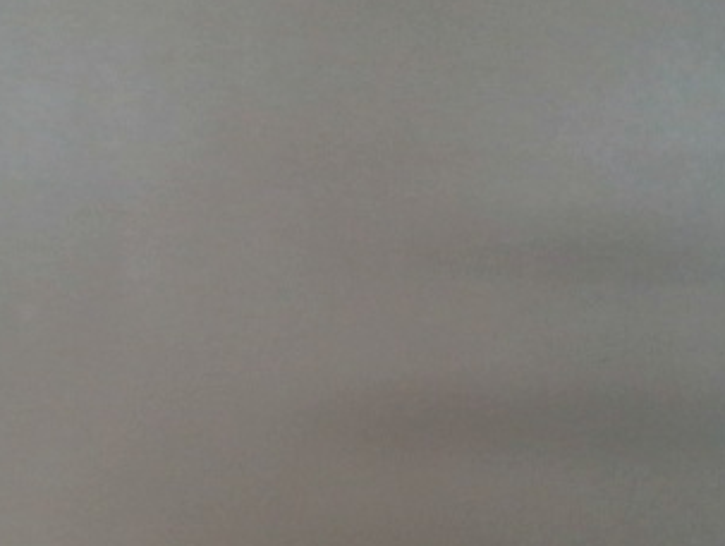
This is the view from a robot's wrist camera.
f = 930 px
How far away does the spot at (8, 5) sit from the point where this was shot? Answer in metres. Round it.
Roughly 0.51m from the viewpoint.
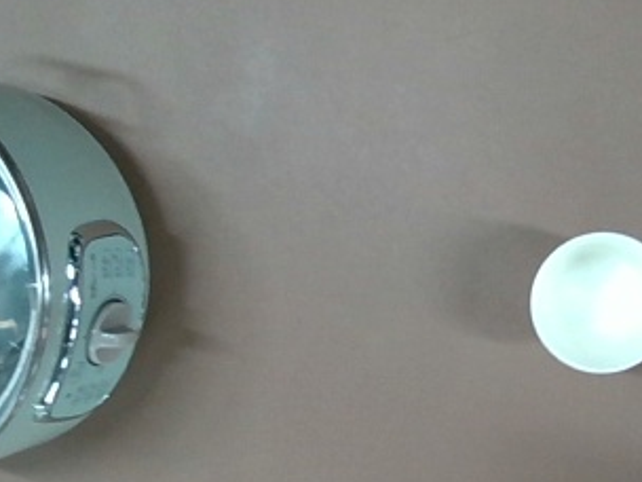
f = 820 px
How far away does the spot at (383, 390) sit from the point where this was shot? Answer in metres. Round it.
Roughly 0.55m from the viewpoint.
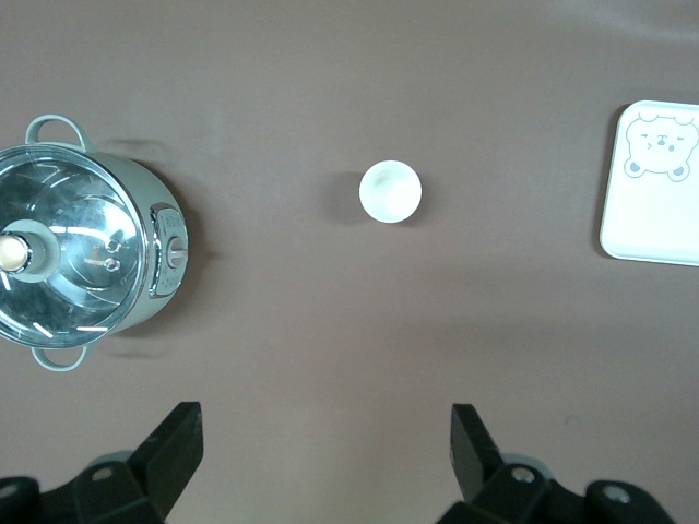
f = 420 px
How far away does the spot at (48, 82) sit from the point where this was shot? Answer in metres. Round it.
Roughly 0.60m from the viewpoint.
